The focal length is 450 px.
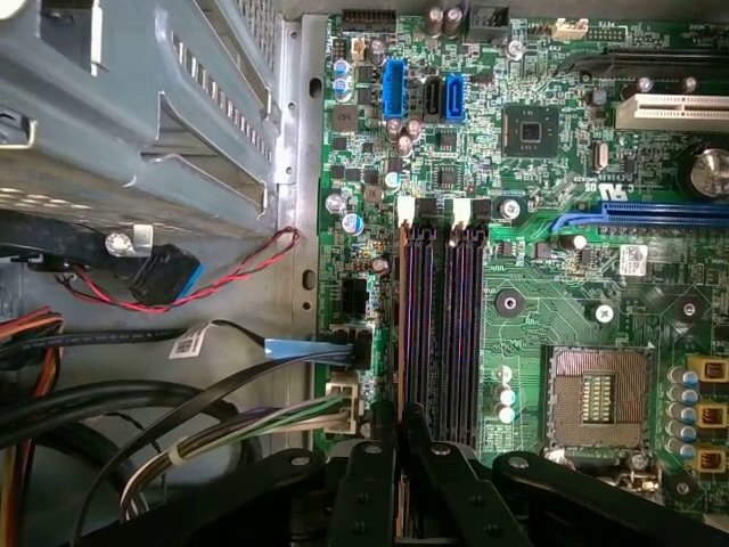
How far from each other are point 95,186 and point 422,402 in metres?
0.140

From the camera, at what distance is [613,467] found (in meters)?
0.185

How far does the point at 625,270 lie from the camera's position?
0.609 feet

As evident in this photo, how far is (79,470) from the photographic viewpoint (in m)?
0.200

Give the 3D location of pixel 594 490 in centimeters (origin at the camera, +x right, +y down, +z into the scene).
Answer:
(4.7, 4.4, 9.2)

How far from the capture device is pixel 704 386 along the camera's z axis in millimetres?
184

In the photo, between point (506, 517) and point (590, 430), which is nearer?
point (506, 517)

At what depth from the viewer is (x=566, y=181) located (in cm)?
18.5

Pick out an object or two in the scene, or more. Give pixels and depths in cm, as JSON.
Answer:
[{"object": "processor socket", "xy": [598, 393], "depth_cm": 18.6}]

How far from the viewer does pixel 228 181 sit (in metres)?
0.138

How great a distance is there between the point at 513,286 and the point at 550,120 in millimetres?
71

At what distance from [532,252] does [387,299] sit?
0.207ft

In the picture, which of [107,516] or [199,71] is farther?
[107,516]

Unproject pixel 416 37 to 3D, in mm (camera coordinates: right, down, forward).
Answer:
(21, -100, 185)

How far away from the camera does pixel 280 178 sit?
0.197 metres

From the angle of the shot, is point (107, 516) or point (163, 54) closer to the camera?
point (163, 54)

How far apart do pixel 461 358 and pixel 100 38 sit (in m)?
0.155

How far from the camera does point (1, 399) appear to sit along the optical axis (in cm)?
19.7
